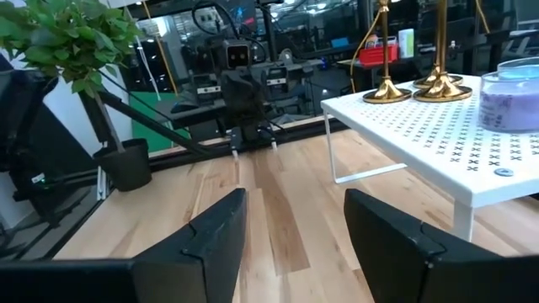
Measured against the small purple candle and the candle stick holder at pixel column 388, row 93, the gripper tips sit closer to the small purple candle.
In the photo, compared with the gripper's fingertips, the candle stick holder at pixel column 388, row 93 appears higher.
